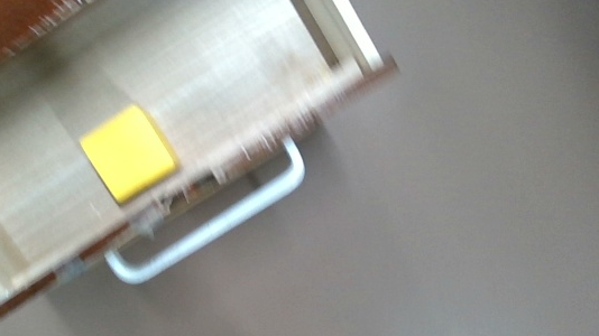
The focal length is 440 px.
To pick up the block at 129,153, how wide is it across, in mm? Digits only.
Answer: 51
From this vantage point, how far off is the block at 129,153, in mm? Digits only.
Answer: 297
